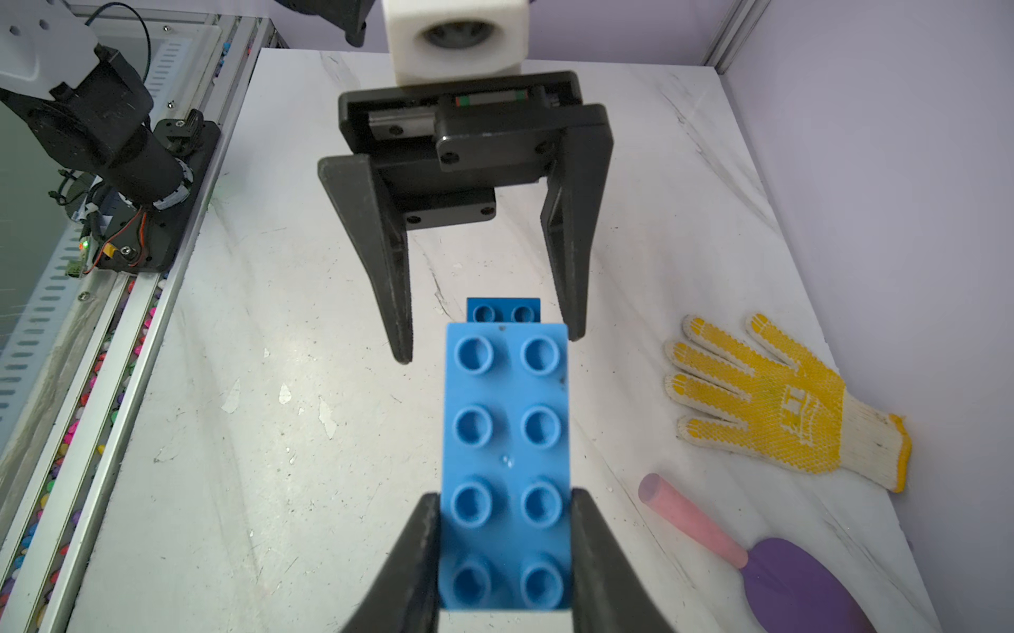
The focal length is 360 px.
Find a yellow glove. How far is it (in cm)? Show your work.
Position in the image: (787, 412)
Edge pixels: (676, 366), (902, 423)
Size in pixels = sqrt((902 - 676)**2 + (423 - 366)**2) = 233 px
True size ~ 22.6 cm
Depth = focal length * true size / size in pixels = 360 * 22.6 / 233 = 34.9 cm
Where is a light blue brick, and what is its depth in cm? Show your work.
Position in the image: (505, 495)
Edge pixels: (443, 466), (569, 466)
Size in pixels = 569 - 443 = 126 px
True size ~ 3.1 cm
Depth = focal length * true size / size in pixels = 360 * 3.1 / 126 = 8.9 cm
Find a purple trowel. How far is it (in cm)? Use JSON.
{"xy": [797, 596], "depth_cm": 29.9}
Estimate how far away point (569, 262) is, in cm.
14.8
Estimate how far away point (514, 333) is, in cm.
9.3
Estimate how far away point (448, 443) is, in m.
0.089
